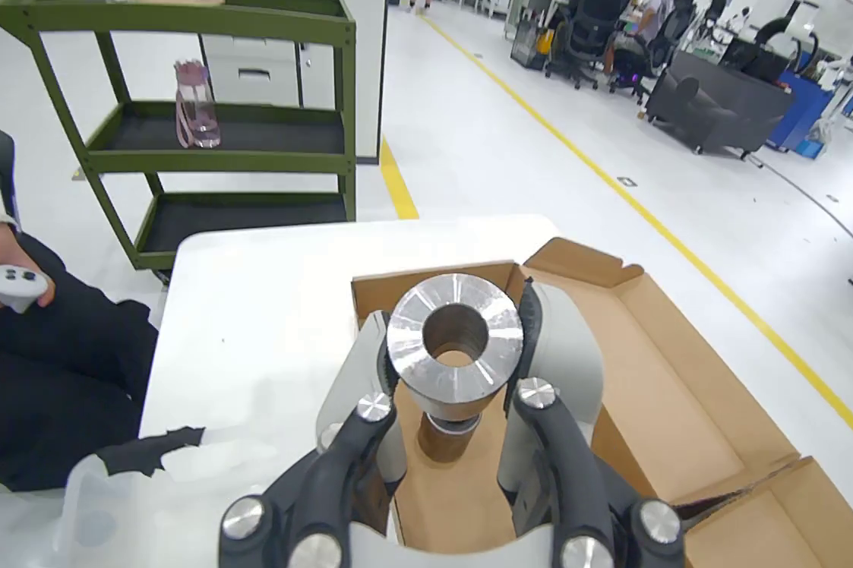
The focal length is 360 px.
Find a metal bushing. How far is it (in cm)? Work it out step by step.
Pixel: (484, 310)
Edge pixels: (409, 390), (499, 288)
Size in pixels = √((499 − 409)² + (390 − 288)²) = 136 px
Physical size ≈ 4.2 cm
Distance from the camera = focal length × physical size ÷ size in pixels = 360 × 4.2 ÷ 136 = 11.1 cm
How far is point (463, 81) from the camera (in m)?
3.016
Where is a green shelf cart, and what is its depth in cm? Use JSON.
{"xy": [137, 137], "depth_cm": 94.4}
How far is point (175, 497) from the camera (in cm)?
29.9
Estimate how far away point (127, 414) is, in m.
0.521
